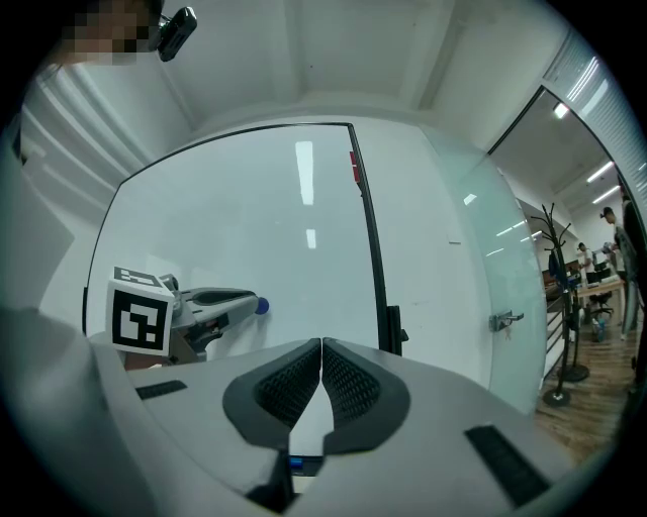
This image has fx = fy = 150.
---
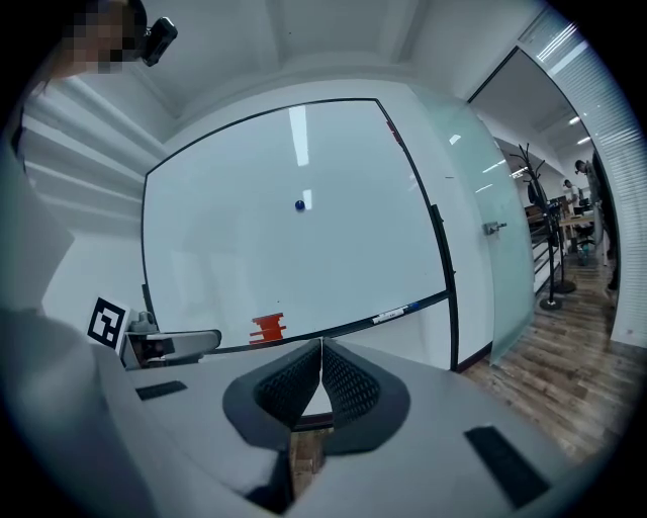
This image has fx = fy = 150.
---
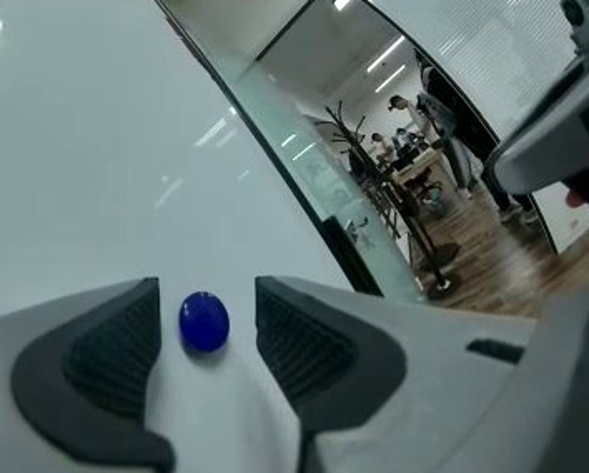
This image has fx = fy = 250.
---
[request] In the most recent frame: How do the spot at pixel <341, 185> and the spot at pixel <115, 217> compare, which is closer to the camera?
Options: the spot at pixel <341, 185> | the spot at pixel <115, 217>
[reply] the spot at pixel <115, 217>
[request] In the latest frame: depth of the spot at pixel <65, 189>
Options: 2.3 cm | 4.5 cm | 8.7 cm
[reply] 8.7 cm
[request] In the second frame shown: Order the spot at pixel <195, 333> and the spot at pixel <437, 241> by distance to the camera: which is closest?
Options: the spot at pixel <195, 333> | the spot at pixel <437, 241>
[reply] the spot at pixel <195, 333>
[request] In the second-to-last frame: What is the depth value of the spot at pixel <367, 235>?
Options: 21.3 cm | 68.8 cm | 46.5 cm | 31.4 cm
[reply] 46.5 cm
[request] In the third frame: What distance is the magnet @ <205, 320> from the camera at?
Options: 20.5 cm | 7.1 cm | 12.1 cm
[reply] 12.1 cm
